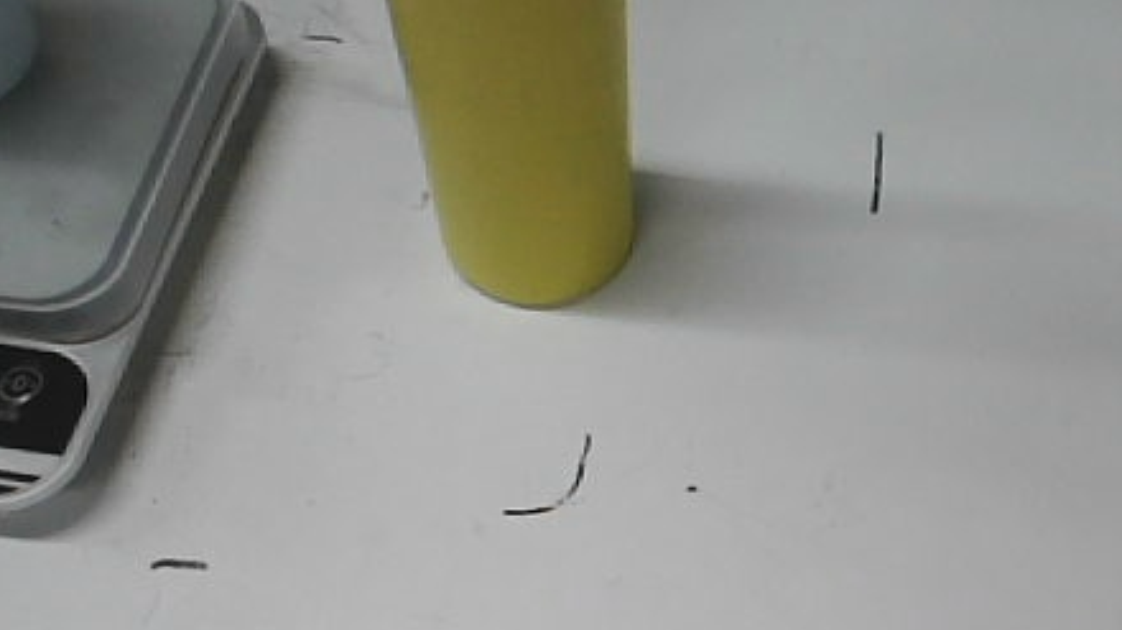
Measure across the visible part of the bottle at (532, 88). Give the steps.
Real span ~ 6.0 cm
Edge pixels: (409, 93), (628, 85)
Span in pixels = sqrt((628 - 409)**2 + (93 - 85)**2) = 219 px
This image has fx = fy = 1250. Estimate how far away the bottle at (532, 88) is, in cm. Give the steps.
Distance = focal length * real span / span in pixels = 1250 * 6.0 / 219 = 34.2 cm
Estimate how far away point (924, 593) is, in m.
0.371
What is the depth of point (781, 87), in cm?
47.1
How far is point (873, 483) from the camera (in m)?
0.389
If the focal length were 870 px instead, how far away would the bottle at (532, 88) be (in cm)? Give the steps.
Distance = focal length * real span / span in pixels = 870 * 6.0 / 219 = 23.8 cm
